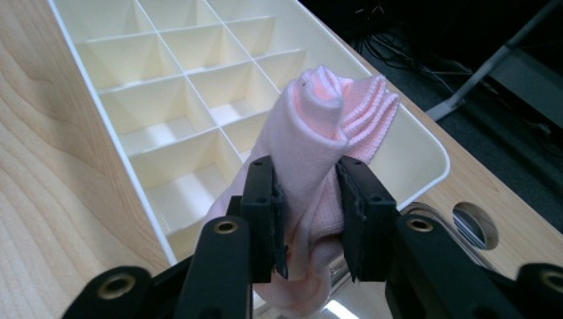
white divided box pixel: x=160, y=120
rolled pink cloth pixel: x=325, y=142
